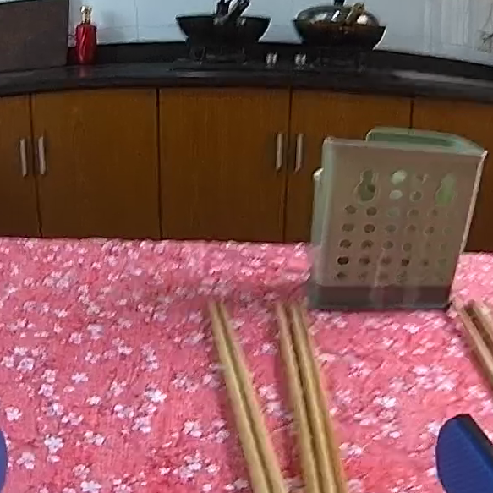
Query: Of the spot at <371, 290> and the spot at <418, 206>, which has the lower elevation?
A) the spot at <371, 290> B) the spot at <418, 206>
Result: A) the spot at <371, 290>
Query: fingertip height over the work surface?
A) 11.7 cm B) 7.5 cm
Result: A) 11.7 cm
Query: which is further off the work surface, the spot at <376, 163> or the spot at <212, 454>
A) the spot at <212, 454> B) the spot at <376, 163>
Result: B) the spot at <376, 163>
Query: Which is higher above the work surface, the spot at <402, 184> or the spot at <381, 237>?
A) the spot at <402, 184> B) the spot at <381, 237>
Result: A) the spot at <402, 184>
